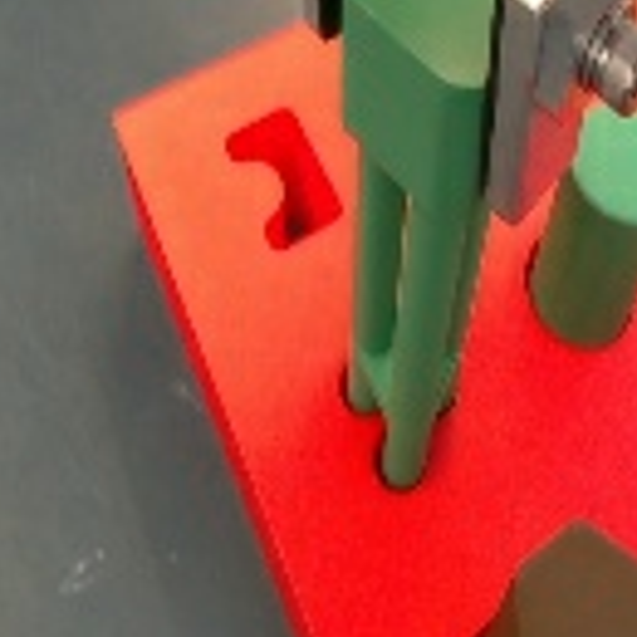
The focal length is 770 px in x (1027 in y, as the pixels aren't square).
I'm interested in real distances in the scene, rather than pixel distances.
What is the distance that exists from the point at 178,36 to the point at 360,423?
19.3 cm

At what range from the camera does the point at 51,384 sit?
0.286 m

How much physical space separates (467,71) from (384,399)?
3.90 inches

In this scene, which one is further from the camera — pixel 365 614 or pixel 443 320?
pixel 365 614

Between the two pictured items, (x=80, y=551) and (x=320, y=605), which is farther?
(x=80, y=551)

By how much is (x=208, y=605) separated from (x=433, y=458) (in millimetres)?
85

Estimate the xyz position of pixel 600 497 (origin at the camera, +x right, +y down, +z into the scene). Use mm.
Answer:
(80, 38, 213)

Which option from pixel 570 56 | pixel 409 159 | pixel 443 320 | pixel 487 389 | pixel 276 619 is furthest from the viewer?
pixel 276 619

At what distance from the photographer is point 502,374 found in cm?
22.9

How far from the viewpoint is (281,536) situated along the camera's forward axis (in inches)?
8.31

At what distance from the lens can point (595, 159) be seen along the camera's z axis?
0.197 m

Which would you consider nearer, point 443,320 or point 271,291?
point 443,320

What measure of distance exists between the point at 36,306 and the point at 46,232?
0.083 ft

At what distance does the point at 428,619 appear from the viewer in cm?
20.2

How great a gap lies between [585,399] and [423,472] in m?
0.054

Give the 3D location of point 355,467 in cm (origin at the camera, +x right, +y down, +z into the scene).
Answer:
(1.1, 3.1, 21.8)

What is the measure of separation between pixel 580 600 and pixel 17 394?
8.17 inches

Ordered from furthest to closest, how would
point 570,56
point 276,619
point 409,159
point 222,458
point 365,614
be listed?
point 222,458
point 276,619
point 365,614
point 409,159
point 570,56

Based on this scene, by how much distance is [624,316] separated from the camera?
22.1 cm

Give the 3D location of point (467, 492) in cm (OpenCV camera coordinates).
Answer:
(4.2, 3.6, 21.4)

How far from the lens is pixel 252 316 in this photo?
0.238 metres

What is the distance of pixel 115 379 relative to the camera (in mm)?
286

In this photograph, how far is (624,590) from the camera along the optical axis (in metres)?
0.153
